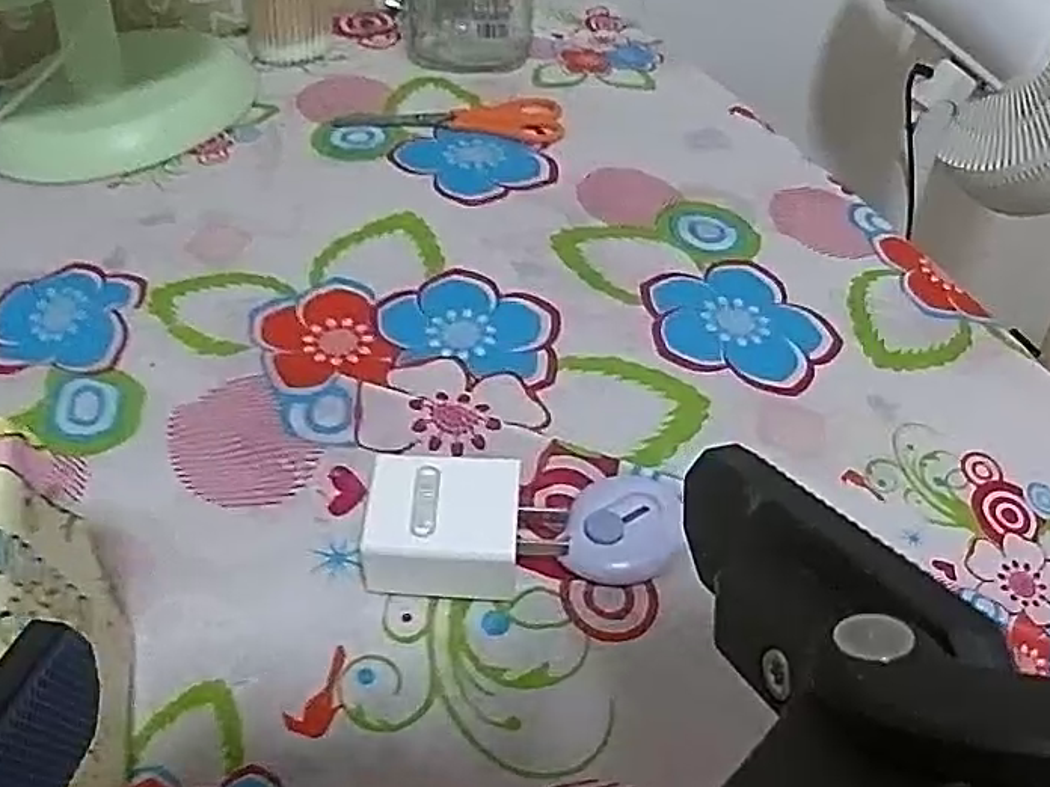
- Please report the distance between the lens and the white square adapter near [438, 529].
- 10.5 in
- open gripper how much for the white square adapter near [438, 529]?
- 1.7 in
